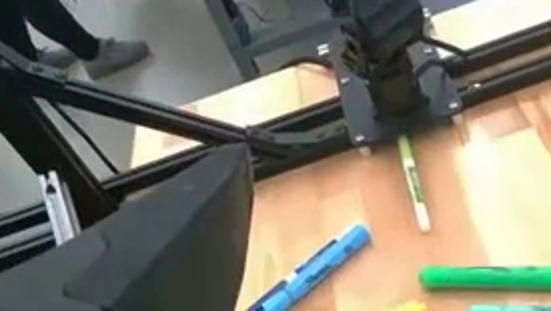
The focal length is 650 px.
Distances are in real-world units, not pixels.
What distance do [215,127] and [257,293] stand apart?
178 mm

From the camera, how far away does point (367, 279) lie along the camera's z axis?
1.977 feet

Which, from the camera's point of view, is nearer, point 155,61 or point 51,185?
point 51,185

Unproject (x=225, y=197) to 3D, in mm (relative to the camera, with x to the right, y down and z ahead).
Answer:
(-7, 6, 92)

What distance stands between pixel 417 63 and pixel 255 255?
262mm

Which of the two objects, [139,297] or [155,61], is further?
[155,61]

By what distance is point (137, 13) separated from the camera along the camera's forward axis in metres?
3.037

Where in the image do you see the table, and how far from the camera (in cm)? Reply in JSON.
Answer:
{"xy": [491, 201], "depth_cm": 60.6}

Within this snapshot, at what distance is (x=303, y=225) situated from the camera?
67.7 cm

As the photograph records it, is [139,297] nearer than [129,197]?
Yes

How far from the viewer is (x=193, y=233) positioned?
0.081m

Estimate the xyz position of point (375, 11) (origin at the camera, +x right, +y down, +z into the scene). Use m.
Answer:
(0.098, -0.141, 0.617)

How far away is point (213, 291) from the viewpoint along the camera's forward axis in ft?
0.301

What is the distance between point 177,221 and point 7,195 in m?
2.448

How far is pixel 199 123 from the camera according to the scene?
69.7 centimetres

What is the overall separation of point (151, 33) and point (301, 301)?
7.894 ft

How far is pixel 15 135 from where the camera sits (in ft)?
2.223

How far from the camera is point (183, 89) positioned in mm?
2441
